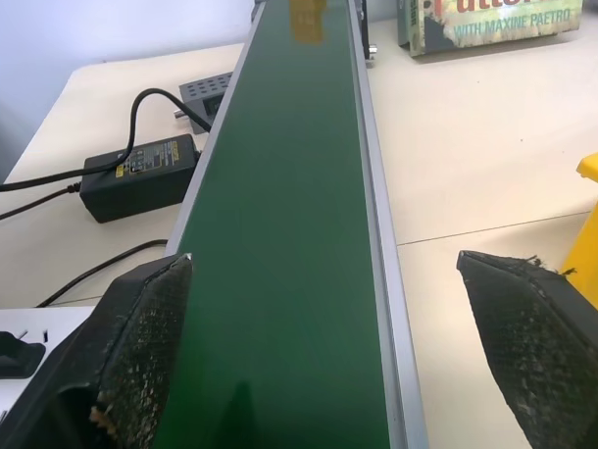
Going by depth from the camera, is the spot at [558, 329] the nearer one relative to the spot at [590, 226]? Yes or no?
=> Yes.
how far away is the power adapter seen at [137, 175] from the camera in this shot
=> Roughly 28.4 cm.
I'd like the distance from the camera to the spot at [153, 274].
=> I'd say 7.9 cm.
From this vantage point, how far off is the spot at [43, 163]?
=> The spot at [43, 163] sits about 37.3 cm away.
Looking at this photo, is the spot at [15, 135] farther from the camera than the spot at [231, 229]? Yes or no?
=> Yes.
Work out how far the spot at [381, 269] is from the camera's viewpoint.
=> 14.4 cm or so.
